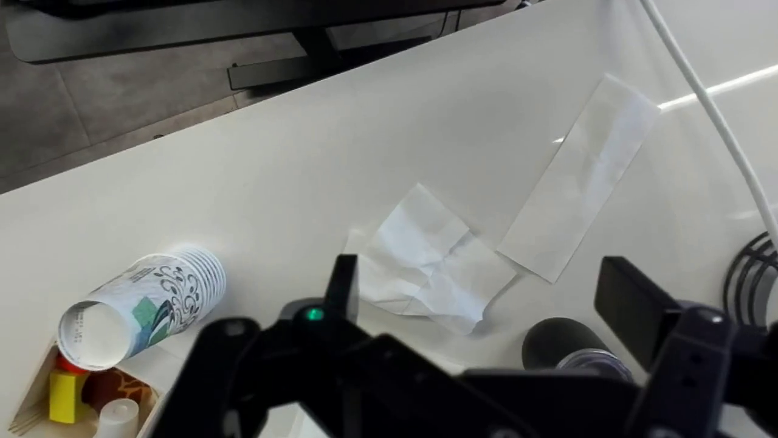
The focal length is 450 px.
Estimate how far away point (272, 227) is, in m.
0.52
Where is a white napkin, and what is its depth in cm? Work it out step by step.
Position in the image: (433, 274)
Edge pixels: (378, 229), (479, 320)
Apparent span = sqrt((479 - 378)^2 + (320 - 229)^2) = 136 px
Real span: about 16.0 cm
Depth = focal length * real span / apparent span = 450 * 16.0 / 136 = 52.9 cm
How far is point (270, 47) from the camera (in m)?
1.24
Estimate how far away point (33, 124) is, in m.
1.26
